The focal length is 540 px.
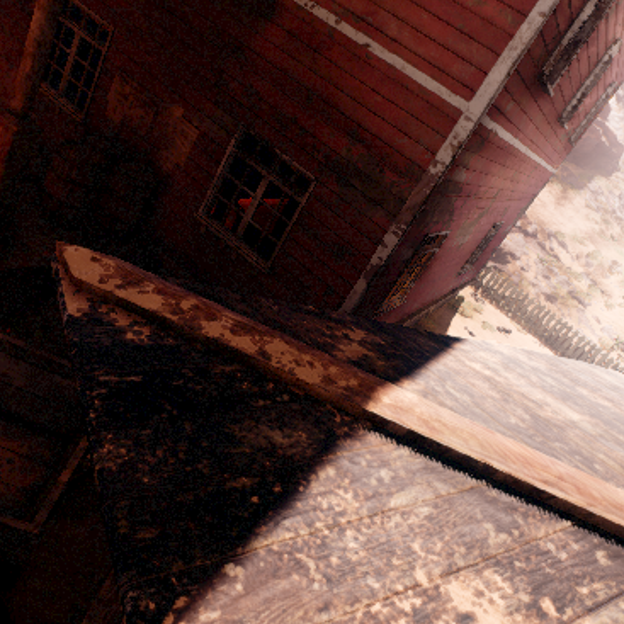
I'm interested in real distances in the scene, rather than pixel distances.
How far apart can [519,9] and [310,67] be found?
8.27ft

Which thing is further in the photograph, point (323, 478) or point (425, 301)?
point (425, 301)

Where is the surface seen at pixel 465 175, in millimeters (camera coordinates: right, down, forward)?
(2142, -1873, 7597)

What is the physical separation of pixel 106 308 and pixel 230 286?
20.5 feet

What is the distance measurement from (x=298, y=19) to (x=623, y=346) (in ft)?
66.6

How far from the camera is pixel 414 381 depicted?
7.91ft

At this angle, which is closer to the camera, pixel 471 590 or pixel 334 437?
pixel 471 590

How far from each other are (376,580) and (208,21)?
790 centimetres

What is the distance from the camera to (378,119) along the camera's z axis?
6748mm

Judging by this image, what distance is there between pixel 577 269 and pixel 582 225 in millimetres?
4918

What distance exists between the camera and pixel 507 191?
11663 mm

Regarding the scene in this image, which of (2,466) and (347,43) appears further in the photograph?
(347,43)

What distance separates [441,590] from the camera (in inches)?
56.7

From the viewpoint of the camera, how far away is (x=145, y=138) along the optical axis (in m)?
8.44

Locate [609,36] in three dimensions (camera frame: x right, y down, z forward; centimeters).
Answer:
(512, -470, 937)

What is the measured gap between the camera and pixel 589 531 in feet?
5.86

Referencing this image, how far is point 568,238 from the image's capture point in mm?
26801

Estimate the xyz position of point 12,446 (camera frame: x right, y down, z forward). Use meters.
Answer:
(-2.50, 1.14, 4.61)

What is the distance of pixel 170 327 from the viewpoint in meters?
1.98

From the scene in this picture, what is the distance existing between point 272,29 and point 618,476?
22.3ft

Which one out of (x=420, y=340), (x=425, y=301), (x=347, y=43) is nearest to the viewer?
(x=420, y=340)

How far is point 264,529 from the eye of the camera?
1.44m

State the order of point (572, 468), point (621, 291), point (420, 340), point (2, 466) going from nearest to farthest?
point (572, 468), point (420, 340), point (2, 466), point (621, 291)
